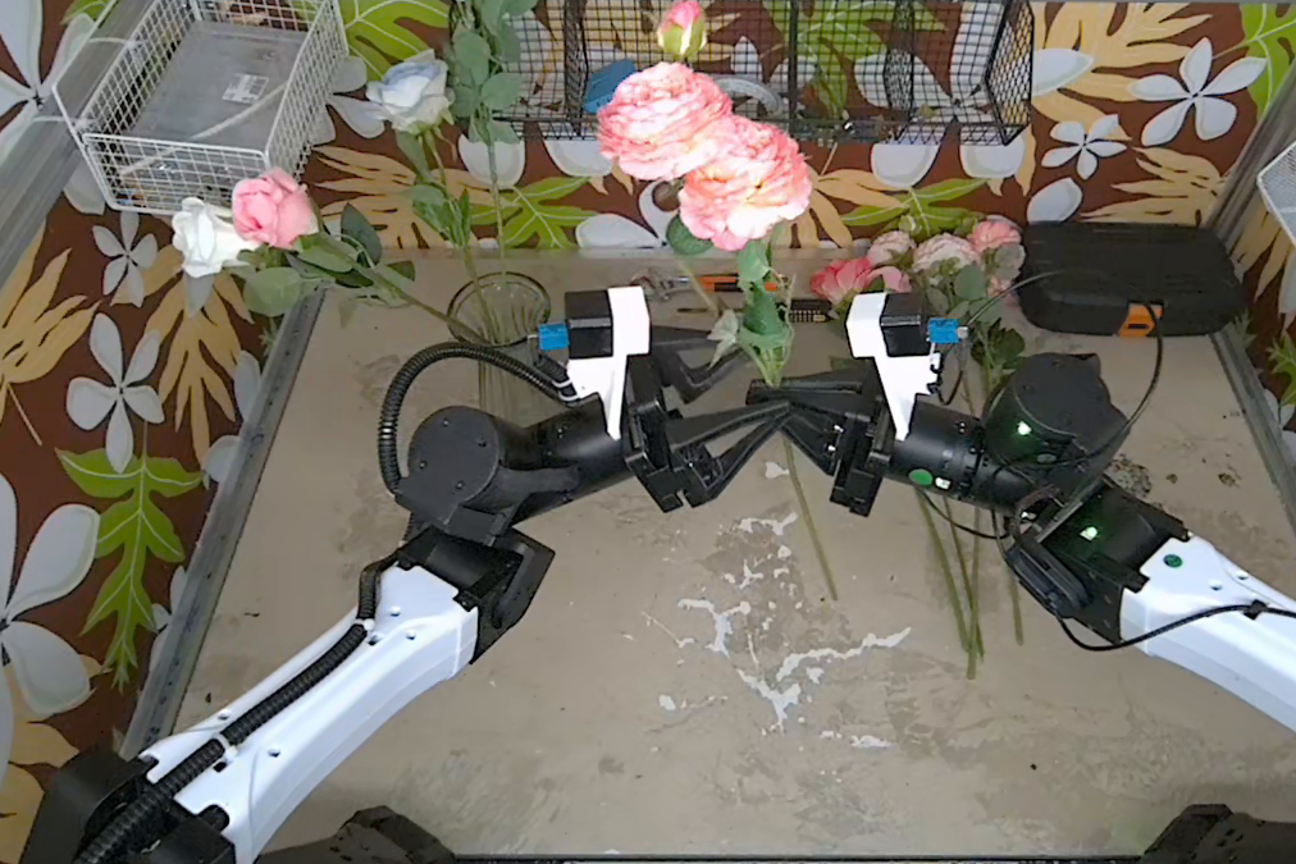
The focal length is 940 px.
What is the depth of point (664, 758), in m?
0.84
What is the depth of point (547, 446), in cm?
60.6
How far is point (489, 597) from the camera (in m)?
0.57
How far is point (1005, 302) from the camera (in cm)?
115.6
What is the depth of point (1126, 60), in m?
1.05
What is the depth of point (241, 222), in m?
0.66
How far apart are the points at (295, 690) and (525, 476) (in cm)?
15.7
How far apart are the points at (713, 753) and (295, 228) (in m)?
0.57
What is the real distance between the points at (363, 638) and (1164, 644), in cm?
45.5
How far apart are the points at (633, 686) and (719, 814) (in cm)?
13.6
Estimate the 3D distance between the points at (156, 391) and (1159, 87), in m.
1.13
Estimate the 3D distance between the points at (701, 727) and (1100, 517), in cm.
44.2
